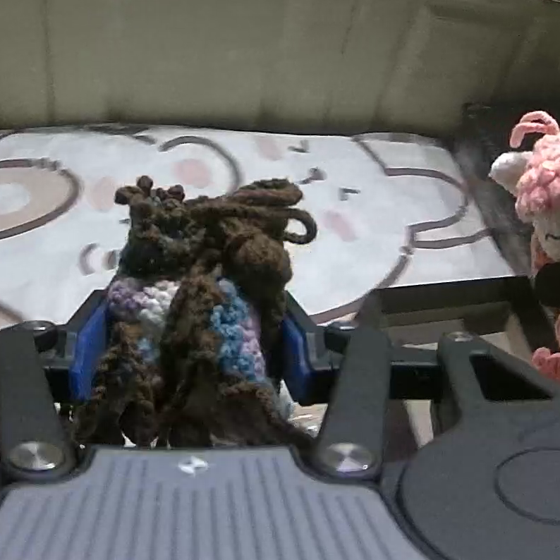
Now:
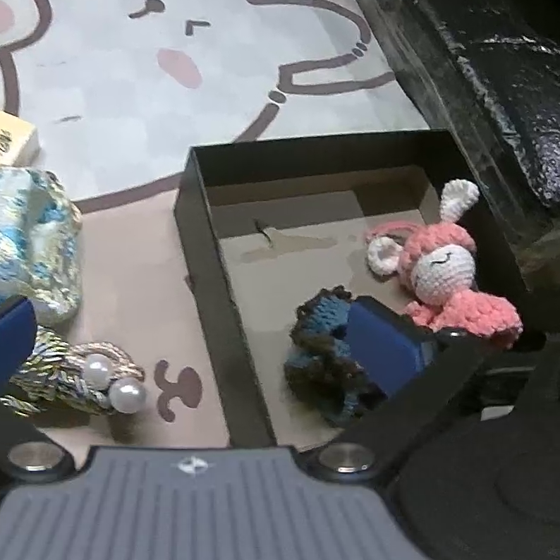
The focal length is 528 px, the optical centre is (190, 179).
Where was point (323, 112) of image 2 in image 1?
[440, 262]
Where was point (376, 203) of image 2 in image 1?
[477, 327]
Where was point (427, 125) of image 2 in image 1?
[512, 271]
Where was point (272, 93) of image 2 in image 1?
[403, 247]
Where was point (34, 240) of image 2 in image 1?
hidden
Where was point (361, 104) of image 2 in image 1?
[466, 256]
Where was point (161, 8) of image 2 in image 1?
[323, 177]
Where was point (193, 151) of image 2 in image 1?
[372, 292]
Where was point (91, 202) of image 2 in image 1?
hidden
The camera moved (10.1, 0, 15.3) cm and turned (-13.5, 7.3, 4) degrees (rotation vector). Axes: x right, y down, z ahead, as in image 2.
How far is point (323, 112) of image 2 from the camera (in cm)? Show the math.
Same point in image 1: (440, 262)
Lens distortion: too large to triangulate
Depth ≈ 43.1 cm
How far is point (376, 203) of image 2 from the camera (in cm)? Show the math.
Same point in image 1: (477, 327)
Lens distortion: too large to triangulate
Depth ≈ 38.5 cm
